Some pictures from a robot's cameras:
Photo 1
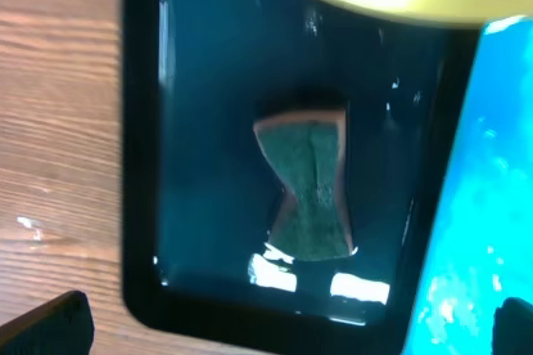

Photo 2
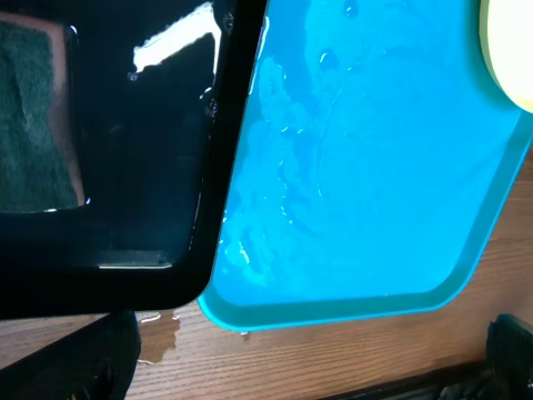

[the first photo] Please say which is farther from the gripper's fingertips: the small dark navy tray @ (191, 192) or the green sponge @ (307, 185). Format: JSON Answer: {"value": "small dark navy tray"}
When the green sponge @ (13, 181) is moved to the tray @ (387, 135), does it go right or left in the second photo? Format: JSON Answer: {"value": "right"}
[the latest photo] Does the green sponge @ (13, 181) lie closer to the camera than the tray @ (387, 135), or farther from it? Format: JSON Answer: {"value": "closer"}
